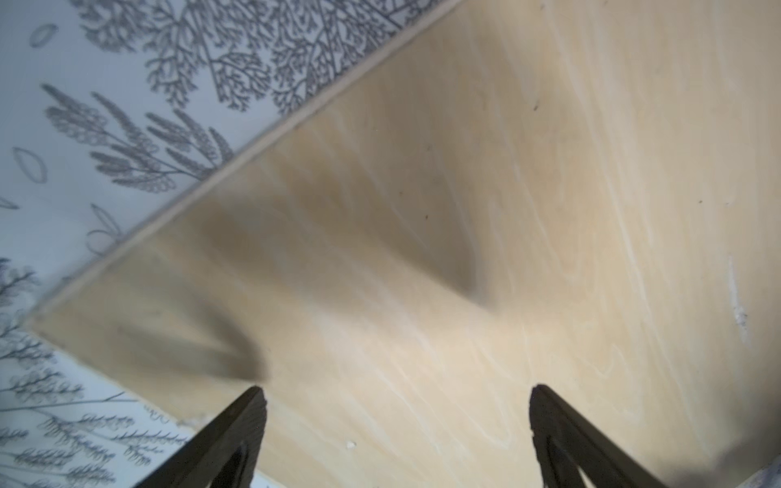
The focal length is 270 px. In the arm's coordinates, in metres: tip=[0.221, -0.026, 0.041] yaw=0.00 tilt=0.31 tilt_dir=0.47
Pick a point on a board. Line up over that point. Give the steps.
Board: at (513, 222)
Where the gripper would land: (379, 349)
Offset right in the picture: about 0.055 m
Offset up in the picture: about 0.050 m
Picture right, in the arm's axes = (cos(yaw), sin(yaw)) = (cos(0.00), sin(0.00)) = (1.000, 0.000)
Picture up, in the arm's axes = (-sin(yaw), cos(yaw)) = (0.000, 1.000)
Move = offset right * picture right + offset up * picture up = 0.055 * (1.000, 0.000) + 0.050 * (0.000, 1.000) = (0.055, 0.050) m
New position = tip + move = (0.221, -0.026) + (0.055, 0.050) = (0.276, 0.024) m
Distance to move = sqrt(0.055^2 + 0.050^2) = 0.074 m
Lined up before moving (within 0.02 m)? 0.074 >= 0.02, so no
